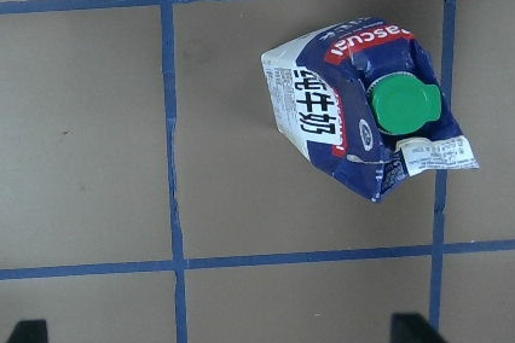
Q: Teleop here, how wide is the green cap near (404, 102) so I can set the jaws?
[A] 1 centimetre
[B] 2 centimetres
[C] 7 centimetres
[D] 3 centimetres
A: [D] 3 centimetres
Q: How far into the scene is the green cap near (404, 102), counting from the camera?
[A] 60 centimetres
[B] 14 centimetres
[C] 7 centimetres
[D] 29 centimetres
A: [D] 29 centimetres
